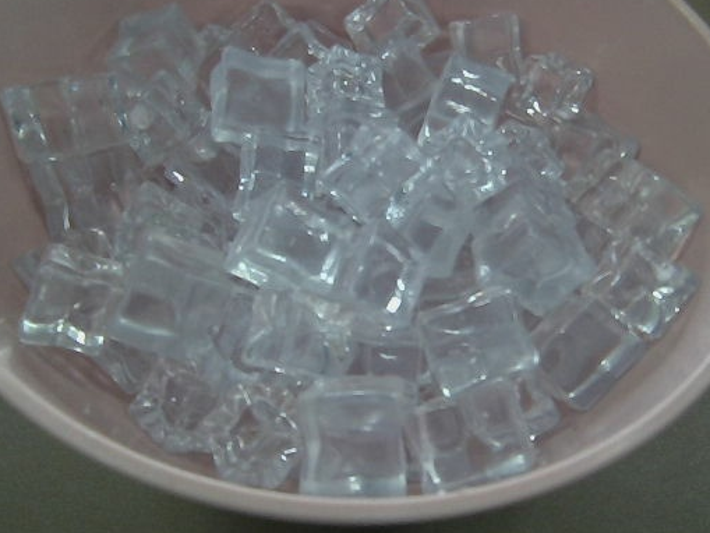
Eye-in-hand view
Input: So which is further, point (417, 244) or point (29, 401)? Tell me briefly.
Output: Farther: point (417, 244)
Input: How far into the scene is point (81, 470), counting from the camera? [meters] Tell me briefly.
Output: Looks like 0.200 m.
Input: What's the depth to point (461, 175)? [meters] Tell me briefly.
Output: Approximately 0.183 m.
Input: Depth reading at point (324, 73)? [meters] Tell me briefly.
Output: 0.199 m.
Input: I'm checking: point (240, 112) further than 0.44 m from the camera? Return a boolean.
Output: false
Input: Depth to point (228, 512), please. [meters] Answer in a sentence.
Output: I'd estimate 0.196 m.
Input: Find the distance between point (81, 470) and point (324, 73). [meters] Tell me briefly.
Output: 0.142 m
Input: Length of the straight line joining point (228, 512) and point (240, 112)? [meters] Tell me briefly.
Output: Estimated: 0.119 m.
